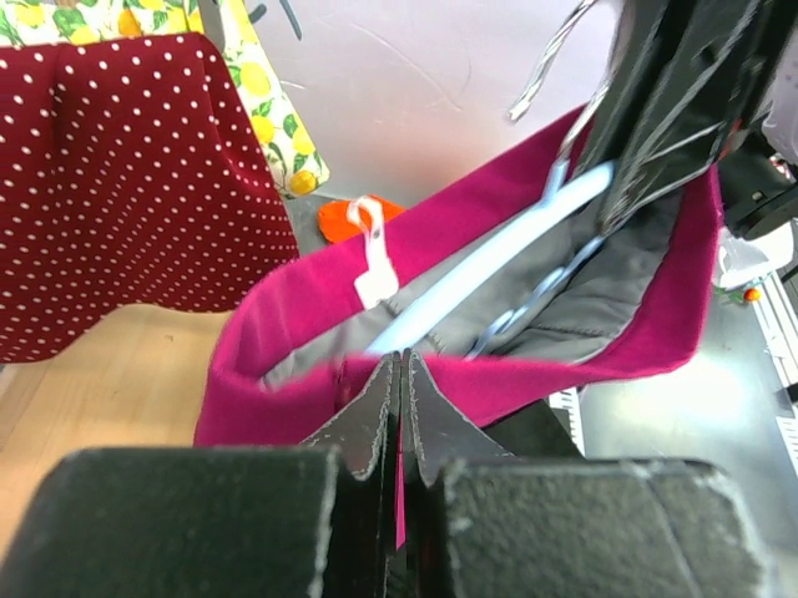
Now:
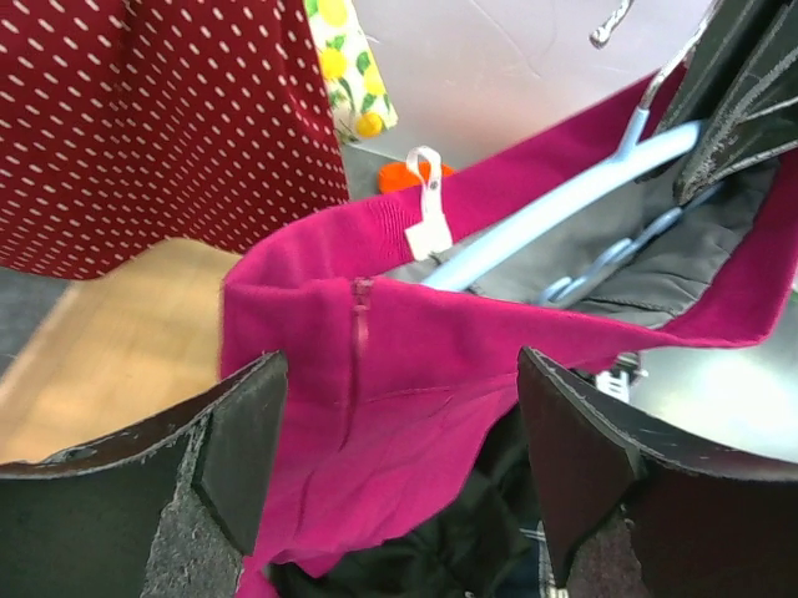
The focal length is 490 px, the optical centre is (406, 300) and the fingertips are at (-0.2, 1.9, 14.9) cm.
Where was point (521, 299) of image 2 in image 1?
[470, 336]
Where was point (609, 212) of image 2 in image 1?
[541, 244]
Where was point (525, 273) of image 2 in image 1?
[471, 309]
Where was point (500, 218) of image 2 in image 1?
[442, 259]
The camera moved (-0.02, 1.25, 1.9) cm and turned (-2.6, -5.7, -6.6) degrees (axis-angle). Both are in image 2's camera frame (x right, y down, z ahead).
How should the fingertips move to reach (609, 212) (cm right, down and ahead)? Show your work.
Same point in image 1: (541, 244)
Lens distortion: small
Corrected for the turn = (541, 244) rotated by (2.6, 5.7, 6.6) degrees = (603, 239)
Disparity in y = 239 - 212 = 27 px
Pixels from centre = 239 - 300 = -61 px
Depth = (focal length * move down - pixels from centre * move ahead) / disparity = (490 * 1.25 - (-61) * 1.9) / 27 = (612.5 - (-115.9)) / 27 = 728.4 / 27 = 27.0 cm
Right of the camera = (x - centre x) * depth / focal length = (609 - 406) * 27.0 / 490 = 11.2 cm
Down from the camera = (y - centre y) * depth / focal length = (212 - 300) * 27.0 / 490 = -4.8 cm
From the fingertips = (right, down, depth) - fingertips = (11.2, -4.8, 27.0) - (-0.2, 1.9, 14.9) = (11.4, -6.7, 12.1) cm
Would closing now pinch that exact spot? no
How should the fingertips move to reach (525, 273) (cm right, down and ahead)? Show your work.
Same point in image 1: (471, 309)
Lens distortion: small
Corrected for the turn = (471, 309) rotated by (2.6, 5.7, 6.6) degrees = (521, 297)
Disparity in y = 297 - 273 = 24 px
Pixels from centre = 297 - 300 = -3 px
Depth = (focal length * move down - pixels from centre * move ahead) / disparity = (490 * 1.25 - (-3) * 1.9) / 24 = (612.5 - (-5.7)) / 24 = 618.2 / 24 = 25.8 cm
Right of the camera = (x - centre x) * depth / focal length = (525 - 406) * 25.8 / 490 = 6.3 cm
Down from the camera = (y - centre y) * depth / focal length = (273 - 300) * 25.8 / 490 = -1.4 cm
From the fingertips = (right, down, depth) - fingertips = (6.3, -1.4, 25.8) - (-0.2, 1.9, 14.9) = (6.5, -3.3, 10.9) cm
Would closing now pinch that exact spot? no
